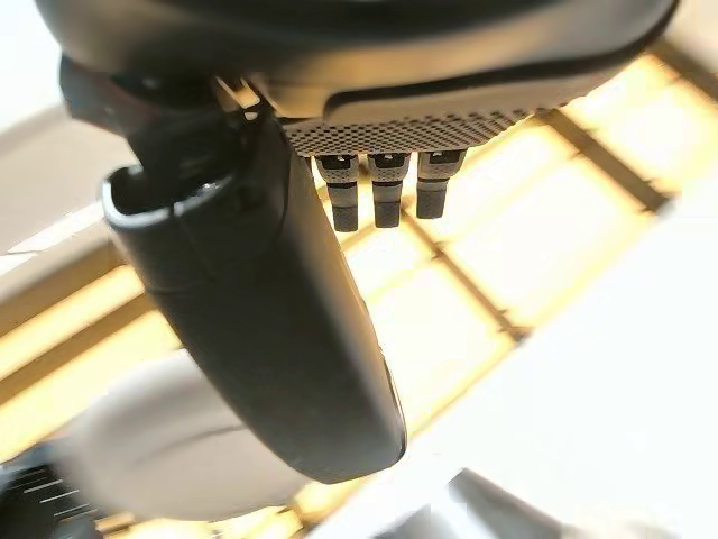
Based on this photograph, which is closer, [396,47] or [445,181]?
[396,47]

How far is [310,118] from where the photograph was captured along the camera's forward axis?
0.204 ft

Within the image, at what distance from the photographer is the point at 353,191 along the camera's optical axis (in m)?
0.158

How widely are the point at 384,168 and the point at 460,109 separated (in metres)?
0.086

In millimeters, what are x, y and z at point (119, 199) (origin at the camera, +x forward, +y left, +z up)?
(50, 35, 12)

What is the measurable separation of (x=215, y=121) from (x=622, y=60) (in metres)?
0.058

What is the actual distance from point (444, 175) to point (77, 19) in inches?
4.90

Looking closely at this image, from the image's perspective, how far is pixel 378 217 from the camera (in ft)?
0.584

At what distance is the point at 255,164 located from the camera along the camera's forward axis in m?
0.049

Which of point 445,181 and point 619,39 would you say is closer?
point 619,39

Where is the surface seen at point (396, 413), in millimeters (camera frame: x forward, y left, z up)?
(94, -11, -37)

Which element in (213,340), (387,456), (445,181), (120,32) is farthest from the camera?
(445,181)

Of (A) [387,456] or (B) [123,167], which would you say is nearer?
(B) [123,167]

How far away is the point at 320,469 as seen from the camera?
0.094m

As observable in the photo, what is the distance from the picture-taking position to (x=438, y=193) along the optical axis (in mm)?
155

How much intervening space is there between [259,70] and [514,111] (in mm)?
43

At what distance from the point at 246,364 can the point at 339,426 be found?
31mm

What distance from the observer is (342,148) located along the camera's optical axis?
82mm

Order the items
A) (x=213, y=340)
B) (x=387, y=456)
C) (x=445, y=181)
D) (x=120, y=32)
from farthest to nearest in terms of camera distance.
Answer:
1. (x=445, y=181)
2. (x=387, y=456)
3. (x=213, y=340)
4. (x=120, y=32)

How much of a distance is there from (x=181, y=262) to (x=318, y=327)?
0.083ft

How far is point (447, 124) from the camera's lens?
0.216 feet

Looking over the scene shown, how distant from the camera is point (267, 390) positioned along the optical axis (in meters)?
0.070

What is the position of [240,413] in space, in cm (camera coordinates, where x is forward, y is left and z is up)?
(7.4, 2.6, -2.9)
